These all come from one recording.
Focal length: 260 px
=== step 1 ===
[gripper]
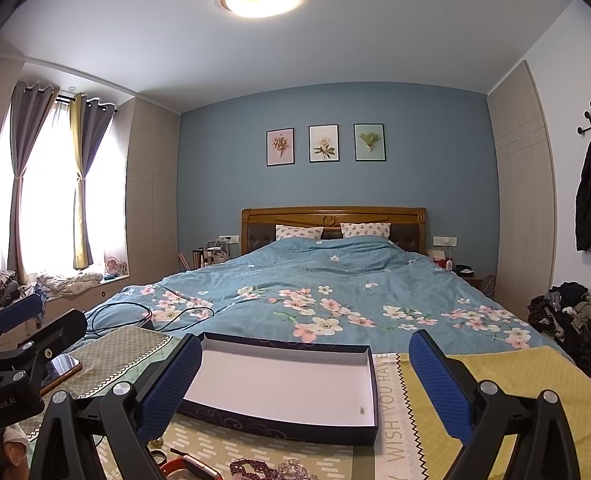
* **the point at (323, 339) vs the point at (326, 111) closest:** The point at (323, 339).
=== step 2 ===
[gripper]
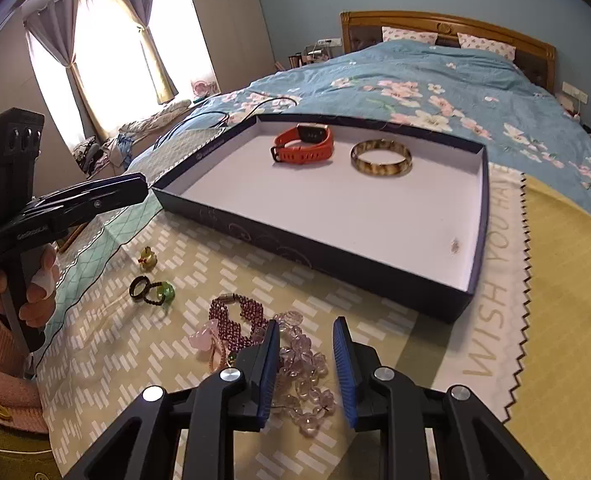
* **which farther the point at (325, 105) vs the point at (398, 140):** The point at (325, 105).
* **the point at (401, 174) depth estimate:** 0.22 m.
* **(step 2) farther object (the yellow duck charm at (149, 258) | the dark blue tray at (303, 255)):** The yellow duck charm.
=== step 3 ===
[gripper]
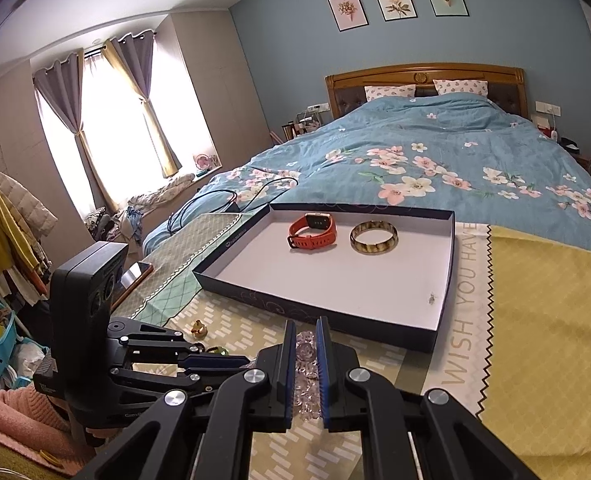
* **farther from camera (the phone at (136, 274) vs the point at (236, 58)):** The point at (236, 58).
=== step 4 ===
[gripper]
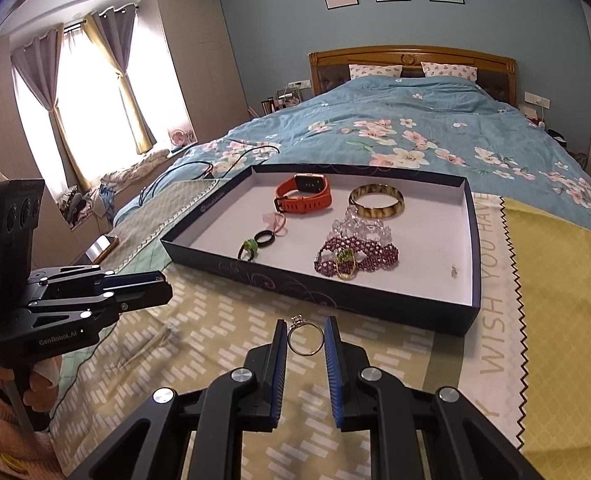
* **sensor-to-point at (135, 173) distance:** 1.81 m.
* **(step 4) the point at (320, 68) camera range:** 1.96 m.
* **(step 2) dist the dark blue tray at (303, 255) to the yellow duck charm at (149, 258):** 0.14 m.
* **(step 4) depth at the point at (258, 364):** 0.09 m.
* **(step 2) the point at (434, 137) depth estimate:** 0.22 m.
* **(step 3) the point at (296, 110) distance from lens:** 2.57 m.
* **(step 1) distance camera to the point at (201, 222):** 2.83 m.
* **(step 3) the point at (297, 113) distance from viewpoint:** 2.59 m.
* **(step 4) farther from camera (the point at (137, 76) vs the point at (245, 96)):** The point at (245, 96).
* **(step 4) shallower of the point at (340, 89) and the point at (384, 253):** The point at (384, 253).
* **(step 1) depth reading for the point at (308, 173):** 2.48 m.
